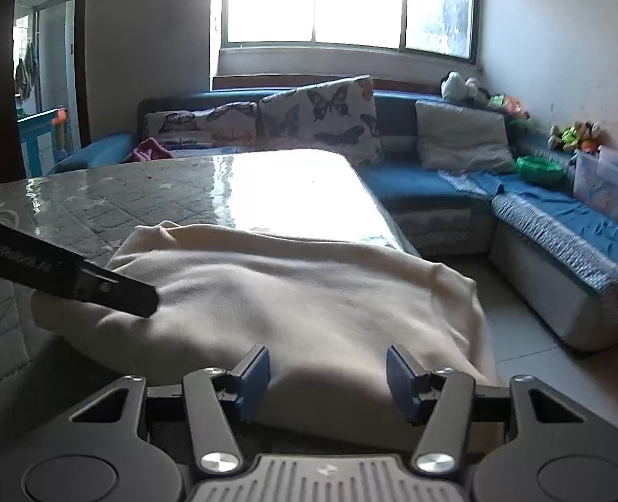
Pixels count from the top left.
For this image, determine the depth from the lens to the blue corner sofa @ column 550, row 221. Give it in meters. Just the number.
1.207
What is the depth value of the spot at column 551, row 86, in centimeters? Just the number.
179.9
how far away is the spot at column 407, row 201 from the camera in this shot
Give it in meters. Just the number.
1.447
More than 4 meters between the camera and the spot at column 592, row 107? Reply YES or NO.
NO
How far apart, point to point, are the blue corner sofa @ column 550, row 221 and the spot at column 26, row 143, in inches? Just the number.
139.2
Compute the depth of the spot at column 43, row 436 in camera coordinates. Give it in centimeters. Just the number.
5.3
